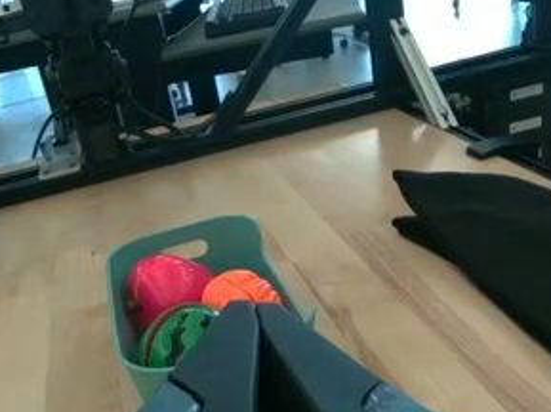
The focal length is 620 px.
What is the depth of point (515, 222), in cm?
42.2
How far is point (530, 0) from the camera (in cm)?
80.3
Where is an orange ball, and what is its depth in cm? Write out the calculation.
Position in the image: (239, 285)
Edge pixels: (202, 292), (270, 285)
Span in the image = √((270 - 202)² + (292 - 285)²) = 68 px
Physical span ≈ 4.0 cm
Depth = focal length · physical span / span in the image = 620 · 4.0 / 68 = 36.5 cm
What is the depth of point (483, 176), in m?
0.49
